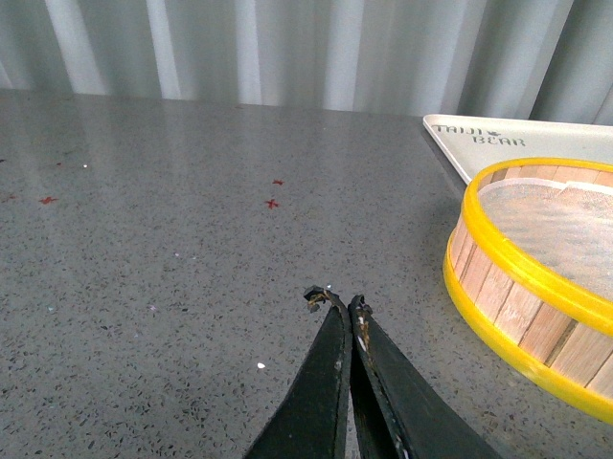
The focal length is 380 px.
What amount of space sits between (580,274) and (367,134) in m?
0.37

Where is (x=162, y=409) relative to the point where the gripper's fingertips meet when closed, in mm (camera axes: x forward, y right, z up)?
(87, -80, -66)

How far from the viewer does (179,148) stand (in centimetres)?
47.8

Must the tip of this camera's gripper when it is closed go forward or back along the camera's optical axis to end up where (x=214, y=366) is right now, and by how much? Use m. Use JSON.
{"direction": "forward", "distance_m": 0.110}

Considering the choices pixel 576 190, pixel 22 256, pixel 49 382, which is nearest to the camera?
pixel 49 382

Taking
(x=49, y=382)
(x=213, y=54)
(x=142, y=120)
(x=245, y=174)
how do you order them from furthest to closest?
(x=213, y=54) > (x=142, y=120) > (x=245, y=174) > (x=49, y=382)

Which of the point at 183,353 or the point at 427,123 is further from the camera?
the point at 427,123

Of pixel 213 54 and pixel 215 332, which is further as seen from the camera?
pixel 213 54

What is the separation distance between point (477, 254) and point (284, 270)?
132mm

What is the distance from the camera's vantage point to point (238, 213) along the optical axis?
1.153 feet

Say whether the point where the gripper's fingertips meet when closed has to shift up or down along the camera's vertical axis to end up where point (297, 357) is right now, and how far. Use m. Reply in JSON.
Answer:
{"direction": "down", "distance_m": 0.049}

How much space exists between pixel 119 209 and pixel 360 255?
22.0 cm

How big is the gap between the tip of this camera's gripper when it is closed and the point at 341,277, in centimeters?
18.1

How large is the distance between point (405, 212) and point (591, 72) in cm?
48.3

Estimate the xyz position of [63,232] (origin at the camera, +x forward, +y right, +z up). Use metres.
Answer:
(0.312, -0.199, 0.002)

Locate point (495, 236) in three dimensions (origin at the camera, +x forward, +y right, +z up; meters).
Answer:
(0.216, 0.108, -0.001)

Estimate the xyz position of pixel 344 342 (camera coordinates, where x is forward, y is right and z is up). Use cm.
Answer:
(8.1, 0.8, -2.3)

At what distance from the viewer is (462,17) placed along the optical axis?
54.6cm

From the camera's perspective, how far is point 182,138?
0.51 meters

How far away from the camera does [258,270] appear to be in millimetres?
284

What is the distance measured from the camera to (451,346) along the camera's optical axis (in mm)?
232

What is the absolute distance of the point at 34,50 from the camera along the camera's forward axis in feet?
2.07

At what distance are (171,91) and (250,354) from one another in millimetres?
572

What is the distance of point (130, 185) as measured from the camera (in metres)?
0.39

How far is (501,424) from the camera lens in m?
0.19

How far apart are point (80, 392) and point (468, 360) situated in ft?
0.70

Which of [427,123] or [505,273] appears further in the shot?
[427,123]
